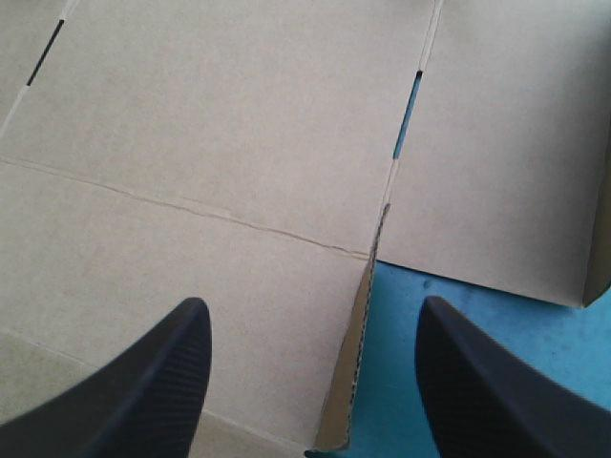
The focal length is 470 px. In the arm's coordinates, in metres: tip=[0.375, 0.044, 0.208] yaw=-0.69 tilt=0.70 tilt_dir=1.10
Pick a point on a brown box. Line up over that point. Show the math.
Brown box: at (192, 143)
Where the gripper would land: (350, 347)
Offset right in the picture ≈ -0.102 m
Offset up in the picture ≈ 0.126 m
Picture right, in the arm's axes = (cos(yaw), sin(yaw)) = (cos(-0.69), sin(-0.69)) = (0.771, -0.637)
Picture up, in the arm's axes = (-sin(yaw), cos(yaw)) = (0.637, 0.771)
Move = offset right × picture right + offset up × picture up = -0.102 × (0.771, -0.637) + 0.126 × (0.637, 0.771) = (0.002, 0.162) m
Target = tip + move = (0.375, 0.044) + (0.002, 0.162) = (0.377, 0.206) m
Length of the move = √(0.002² + 0.162²) = 0.162 m
Lined up before moving (within 0.02 m)? 0.162 ≥ 0.02, so no
